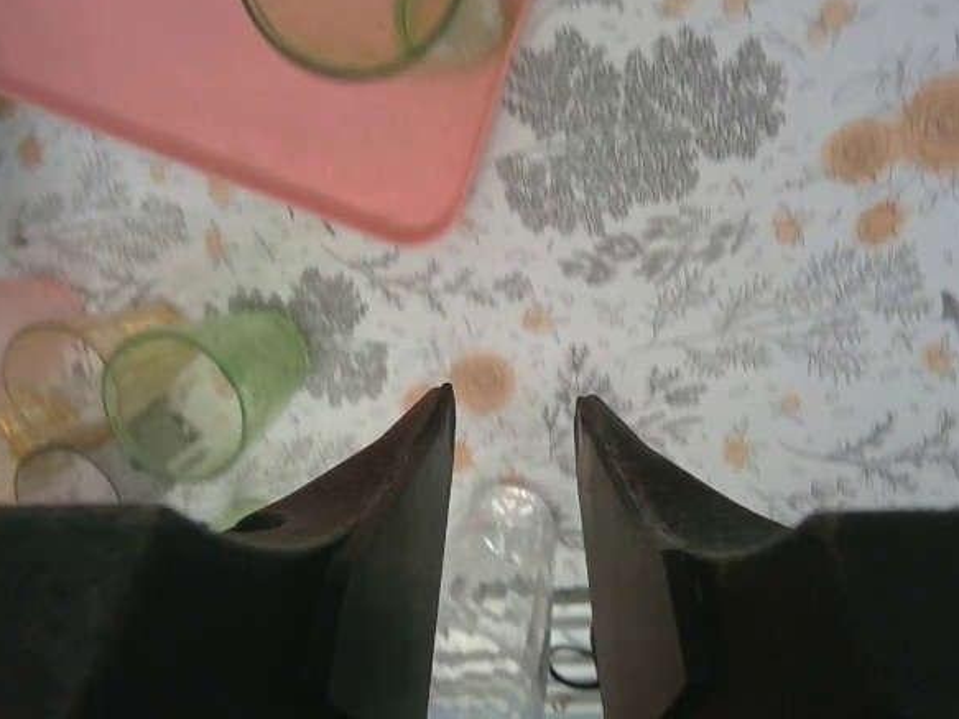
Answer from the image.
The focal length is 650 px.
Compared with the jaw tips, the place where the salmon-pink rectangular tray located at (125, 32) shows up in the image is higher.
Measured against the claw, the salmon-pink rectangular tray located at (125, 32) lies left.
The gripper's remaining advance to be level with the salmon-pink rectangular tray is 28.6 cm.
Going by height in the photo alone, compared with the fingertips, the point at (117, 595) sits lower.
